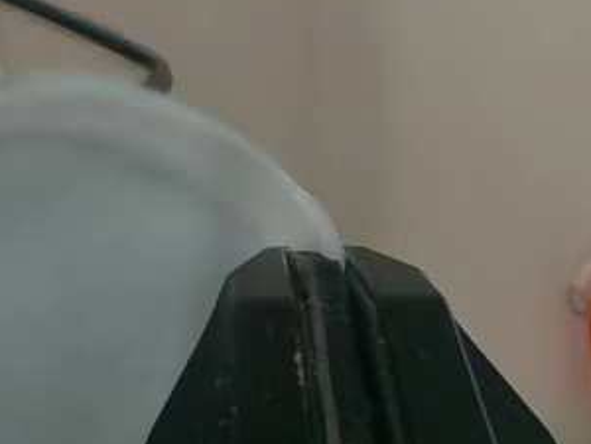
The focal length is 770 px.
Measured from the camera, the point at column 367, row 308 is 7 cm away.
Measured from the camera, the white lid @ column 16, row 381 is 9 cm away.
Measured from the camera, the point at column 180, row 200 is 11 cm away.
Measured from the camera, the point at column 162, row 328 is 10 cm away.
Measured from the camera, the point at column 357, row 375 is 7 cm away.
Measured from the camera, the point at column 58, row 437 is 9 cm away.
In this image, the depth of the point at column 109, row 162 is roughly 10 cm.
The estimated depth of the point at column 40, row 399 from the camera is 9 cm.
